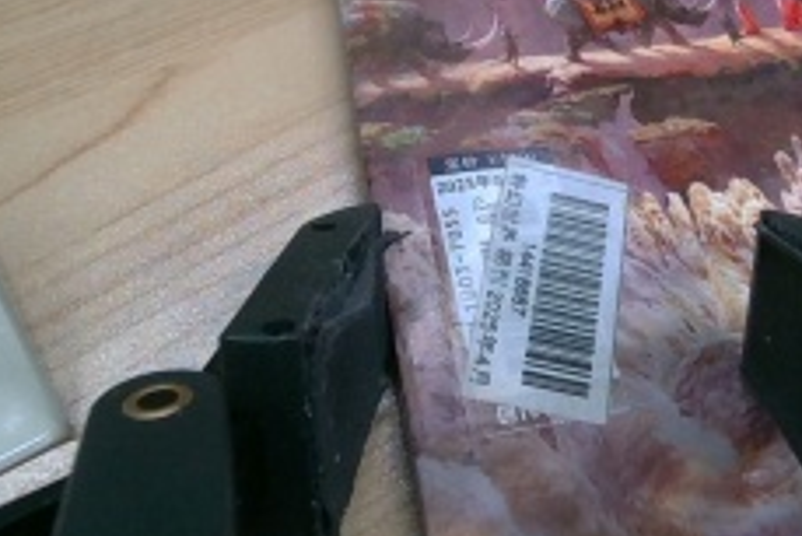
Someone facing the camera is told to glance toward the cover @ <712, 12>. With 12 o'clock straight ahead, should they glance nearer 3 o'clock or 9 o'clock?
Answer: 9 o'clock
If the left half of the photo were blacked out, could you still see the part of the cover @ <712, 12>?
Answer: yes
